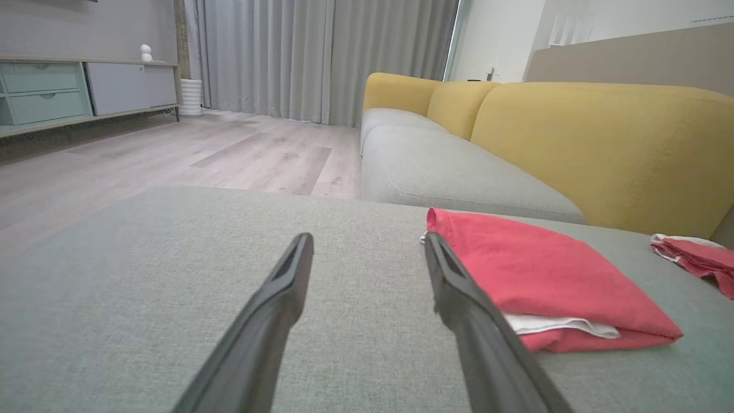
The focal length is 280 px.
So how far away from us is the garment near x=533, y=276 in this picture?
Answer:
25.8 cm
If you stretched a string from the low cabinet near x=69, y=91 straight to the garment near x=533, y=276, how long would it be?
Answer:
236.1 cm
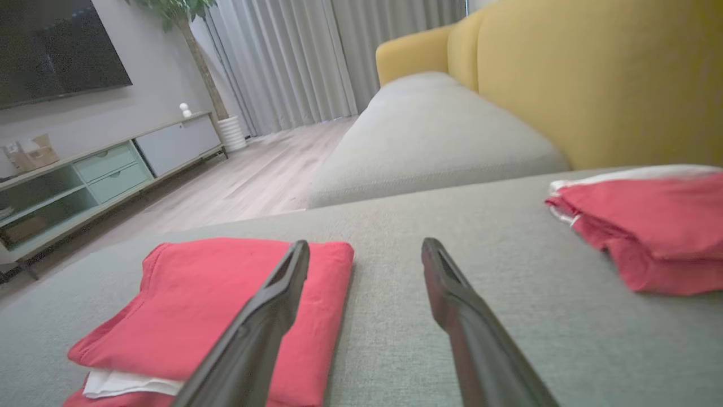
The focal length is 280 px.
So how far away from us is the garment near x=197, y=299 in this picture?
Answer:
22.2 cm
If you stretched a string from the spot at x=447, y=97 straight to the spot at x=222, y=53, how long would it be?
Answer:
357.9 cm
